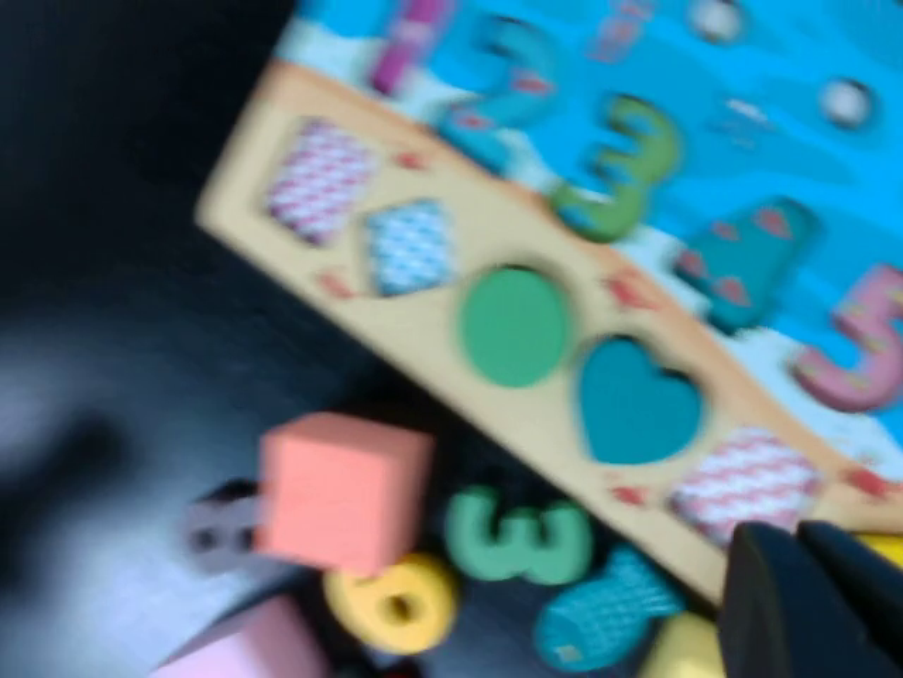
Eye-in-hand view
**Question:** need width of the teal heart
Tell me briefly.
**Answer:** Close to 3.3 centimetres.

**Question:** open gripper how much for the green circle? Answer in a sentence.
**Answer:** It measures about 3.2 centimetres.

